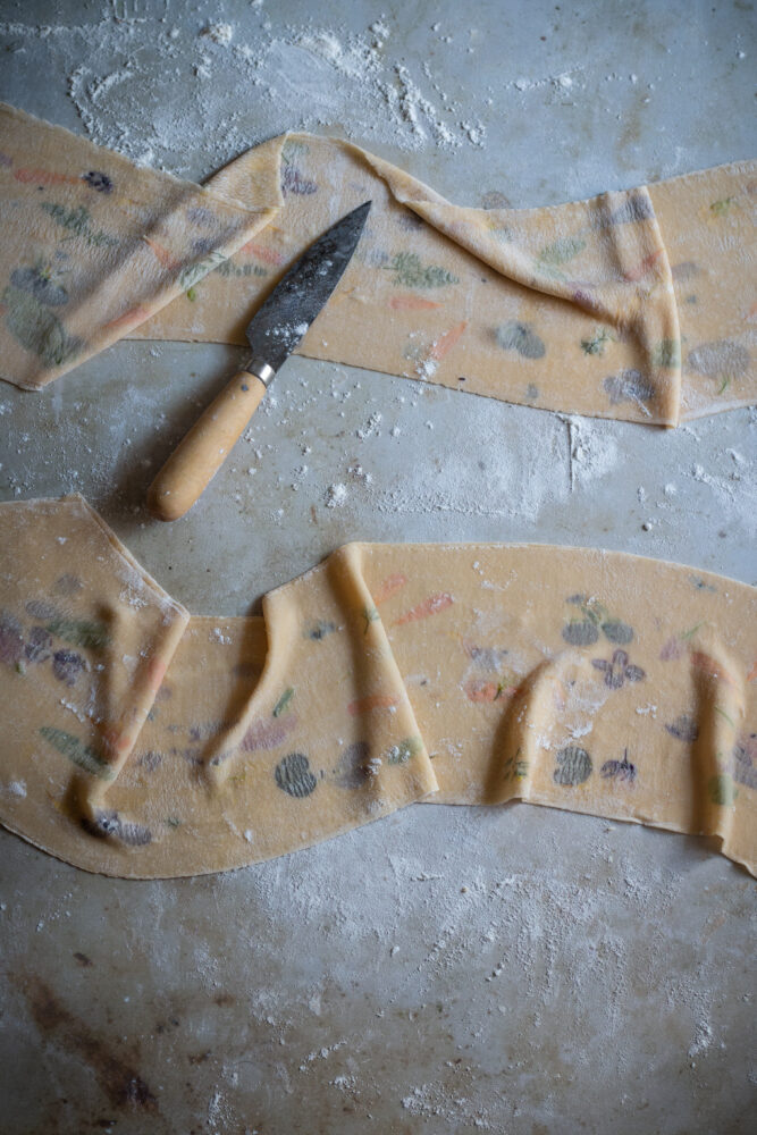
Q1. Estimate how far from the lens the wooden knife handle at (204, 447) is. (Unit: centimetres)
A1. 58.0 centimetres.

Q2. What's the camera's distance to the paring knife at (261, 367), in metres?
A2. 0.595 metres.

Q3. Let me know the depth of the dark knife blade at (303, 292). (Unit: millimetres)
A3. 606 millimetres.

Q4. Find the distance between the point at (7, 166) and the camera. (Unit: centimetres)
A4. 61.5 centimetres.

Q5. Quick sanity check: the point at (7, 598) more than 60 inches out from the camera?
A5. No.

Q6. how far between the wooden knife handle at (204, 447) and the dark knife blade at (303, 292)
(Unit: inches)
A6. 4.1 inches.

